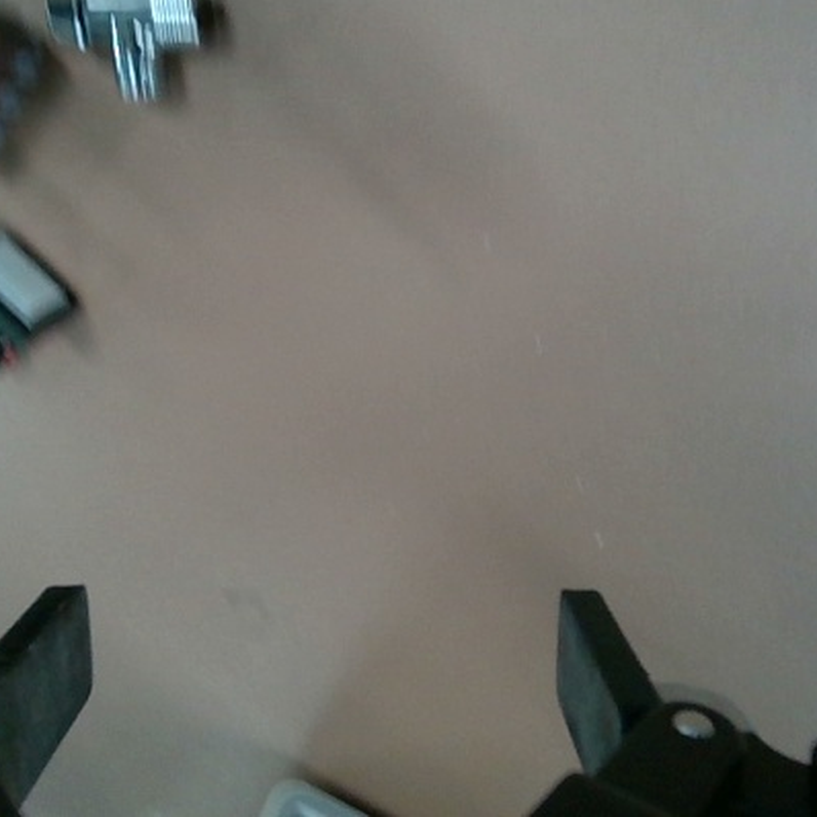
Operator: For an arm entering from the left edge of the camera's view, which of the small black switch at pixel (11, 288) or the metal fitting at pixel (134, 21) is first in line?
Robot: The small black switch
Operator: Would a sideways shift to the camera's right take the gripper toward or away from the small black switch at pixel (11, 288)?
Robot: Away from
